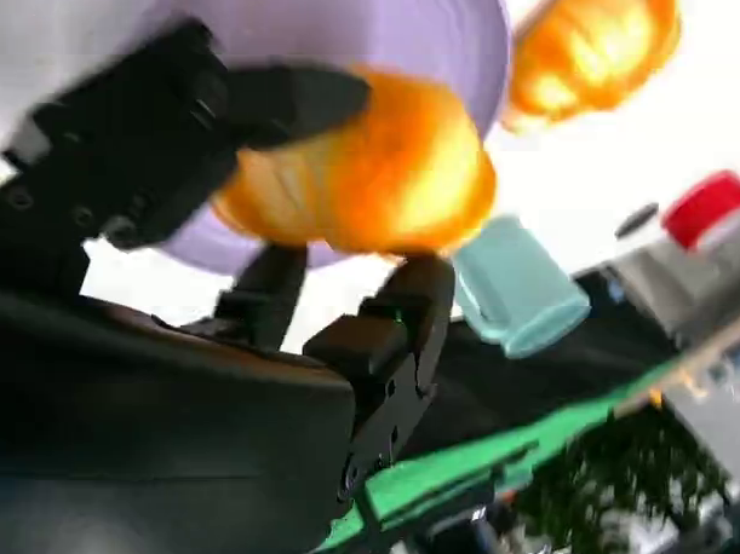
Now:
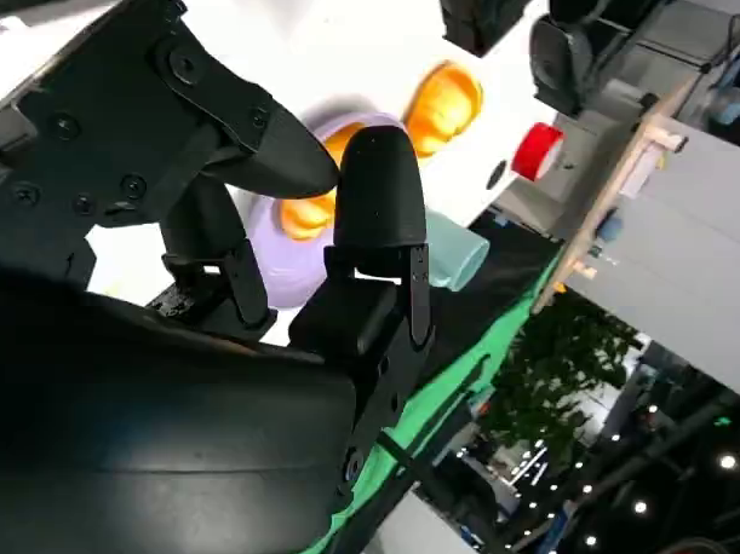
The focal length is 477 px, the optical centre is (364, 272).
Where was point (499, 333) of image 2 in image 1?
[561, 423]
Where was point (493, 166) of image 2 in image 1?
[635, 208]
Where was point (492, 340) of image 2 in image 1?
[549, 427]
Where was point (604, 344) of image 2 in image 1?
[684, 476]
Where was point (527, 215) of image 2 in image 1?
[649, 299]
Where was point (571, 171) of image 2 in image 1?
[723, 267]
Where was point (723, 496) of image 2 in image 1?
out of view
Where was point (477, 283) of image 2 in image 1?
[556, 353]
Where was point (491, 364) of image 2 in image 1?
[537, 453]
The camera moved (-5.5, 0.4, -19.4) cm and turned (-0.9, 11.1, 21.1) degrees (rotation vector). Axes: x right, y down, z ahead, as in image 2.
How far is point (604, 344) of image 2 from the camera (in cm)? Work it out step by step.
In image 1: (684, 476)
Lens distortion: small
Corrected for the turn = (684, 476) rotated by (0.9, -11.1, -21.1) degrees = (607, 347)
Parallax in x = 607 - 604 = 3 px, too small to triangulate
Depth by eye ~ 358.9 cm
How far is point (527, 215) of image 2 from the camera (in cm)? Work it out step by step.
In image 1: (649, 299)
Lens distortion: small
Corrected for the turn = (649, 299) rotated by (0.9, -11.1, -21.1) degrees = (528, 210)
Parallax in y = 210 - 215 = -5 px, too small to triangulate
Depth by eye ~ 235.8 cm
